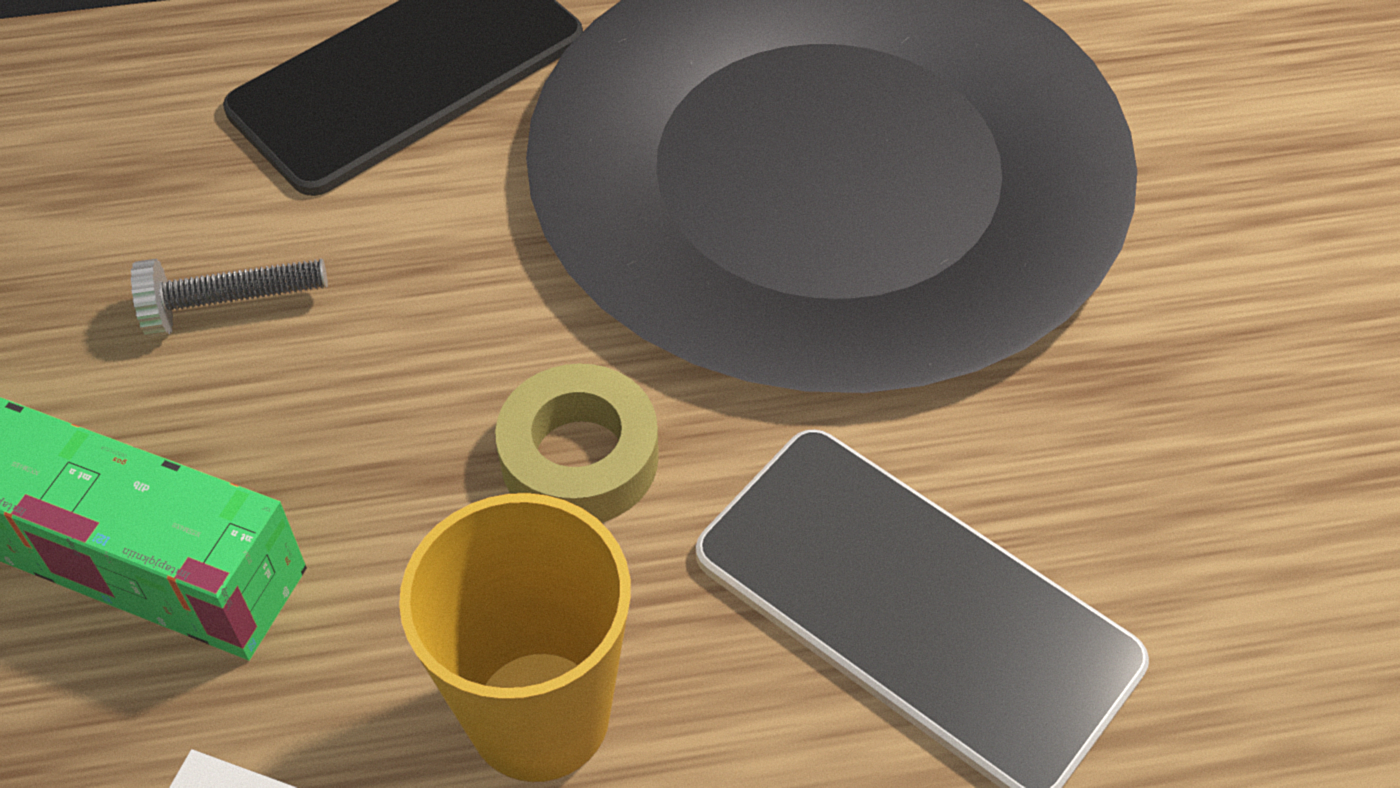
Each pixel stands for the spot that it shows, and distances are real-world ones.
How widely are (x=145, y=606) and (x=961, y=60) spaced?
39.6cm

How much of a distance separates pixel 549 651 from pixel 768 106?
265 mm

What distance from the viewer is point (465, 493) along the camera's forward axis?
0.588m

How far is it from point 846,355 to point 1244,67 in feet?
0.801

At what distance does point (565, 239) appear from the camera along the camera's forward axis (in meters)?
0.637

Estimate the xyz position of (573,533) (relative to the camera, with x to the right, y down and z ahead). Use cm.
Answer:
(-3.8, 4.2, 49.1)

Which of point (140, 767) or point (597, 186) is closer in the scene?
point (140, 767)

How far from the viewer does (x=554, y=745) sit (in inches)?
19.49

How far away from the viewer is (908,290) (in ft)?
2.083

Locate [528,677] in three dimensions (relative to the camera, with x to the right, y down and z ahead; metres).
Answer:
(-0.056, 0.093, 0.542)

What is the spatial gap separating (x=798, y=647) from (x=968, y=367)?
124 millimetres

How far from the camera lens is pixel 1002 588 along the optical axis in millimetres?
556

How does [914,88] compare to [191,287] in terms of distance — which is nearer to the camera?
[191,287]

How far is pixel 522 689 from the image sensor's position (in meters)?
0.452

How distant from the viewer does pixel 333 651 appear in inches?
21.74

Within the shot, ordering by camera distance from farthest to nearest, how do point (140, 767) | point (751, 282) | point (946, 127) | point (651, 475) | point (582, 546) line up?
point (946, 127) > point (751, 282) > point (651, 475) > point (140, 767) > point (582, 546)

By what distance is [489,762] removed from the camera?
52.3 centimetres
